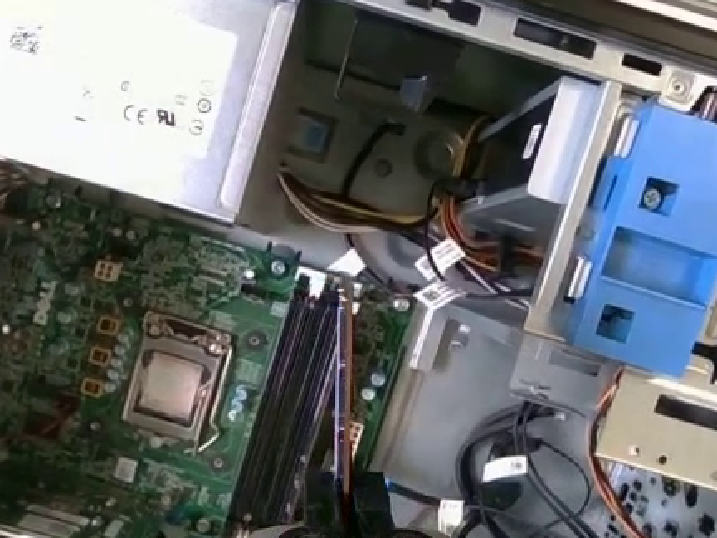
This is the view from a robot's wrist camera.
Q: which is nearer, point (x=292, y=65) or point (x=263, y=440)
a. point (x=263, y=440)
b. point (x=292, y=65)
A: b. point (x=292, y=65)
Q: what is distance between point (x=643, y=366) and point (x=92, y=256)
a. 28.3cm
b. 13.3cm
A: a. 28.3cm
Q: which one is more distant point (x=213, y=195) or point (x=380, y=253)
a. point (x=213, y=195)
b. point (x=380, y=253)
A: b. point (x=380, y=253)
